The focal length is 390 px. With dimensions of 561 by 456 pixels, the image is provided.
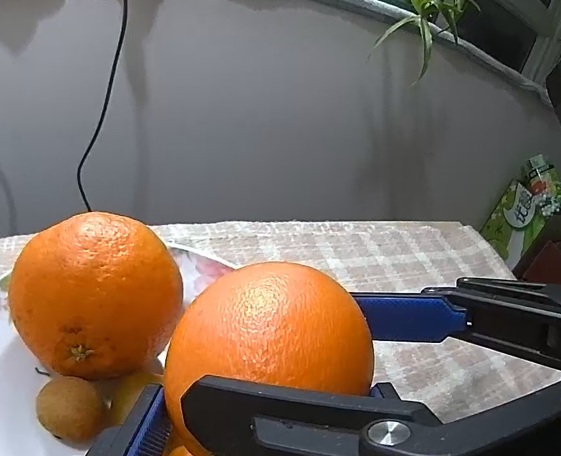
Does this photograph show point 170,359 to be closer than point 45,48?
Yes

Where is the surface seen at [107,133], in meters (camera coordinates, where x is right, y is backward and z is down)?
(-0.180, -0.381, -0.105)

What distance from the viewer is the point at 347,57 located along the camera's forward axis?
1.415 feet

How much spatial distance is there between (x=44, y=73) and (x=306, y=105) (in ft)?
0.960

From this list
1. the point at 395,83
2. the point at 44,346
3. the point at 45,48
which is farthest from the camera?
the point at 395,83

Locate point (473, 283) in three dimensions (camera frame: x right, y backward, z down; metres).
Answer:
(0.080, -0.149, 0.021)

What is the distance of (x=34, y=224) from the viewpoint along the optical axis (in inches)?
15.78

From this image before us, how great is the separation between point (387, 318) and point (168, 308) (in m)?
0.085

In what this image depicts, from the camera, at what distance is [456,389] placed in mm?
218

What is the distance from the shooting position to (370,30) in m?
0.417

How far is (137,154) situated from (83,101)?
0.088 meters

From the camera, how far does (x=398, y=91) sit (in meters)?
0.490

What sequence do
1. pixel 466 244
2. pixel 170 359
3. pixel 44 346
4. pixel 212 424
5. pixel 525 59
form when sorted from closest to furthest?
pixel 212 424 → pixel 170 359 → pixel 44 346 → pixel 466 244 → pixel 525 59

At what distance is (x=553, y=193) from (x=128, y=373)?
2.590 feet

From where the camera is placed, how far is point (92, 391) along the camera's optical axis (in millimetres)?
130

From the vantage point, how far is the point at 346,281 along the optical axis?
27.5cm

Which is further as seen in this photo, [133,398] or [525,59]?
[525,59]

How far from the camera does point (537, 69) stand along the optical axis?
1537mm

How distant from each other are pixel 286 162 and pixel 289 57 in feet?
0.457

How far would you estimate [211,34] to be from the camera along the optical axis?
36.0 centimetres

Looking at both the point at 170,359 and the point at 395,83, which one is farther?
the point at 395,83

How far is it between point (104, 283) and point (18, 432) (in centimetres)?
8.0

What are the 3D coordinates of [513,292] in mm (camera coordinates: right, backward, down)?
(90, -131, 21)
